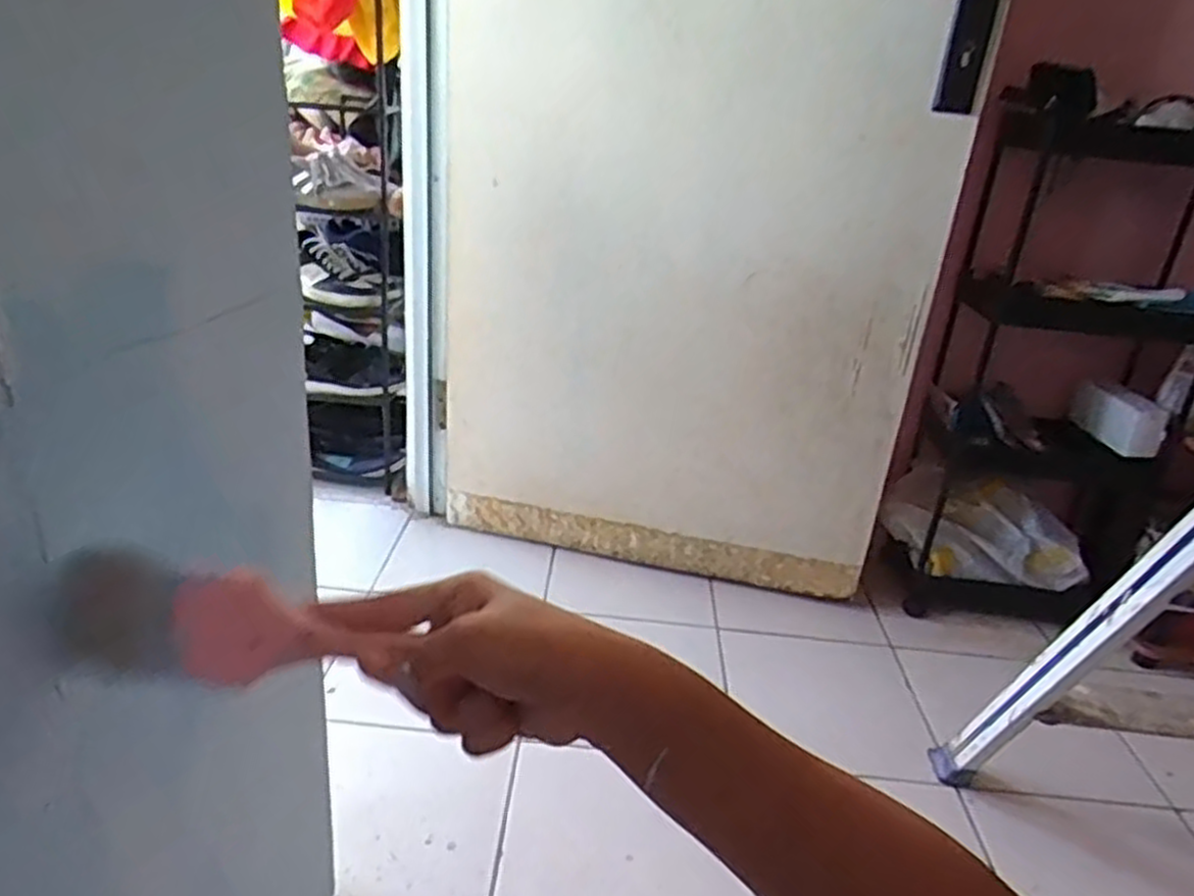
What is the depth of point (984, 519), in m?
1.379
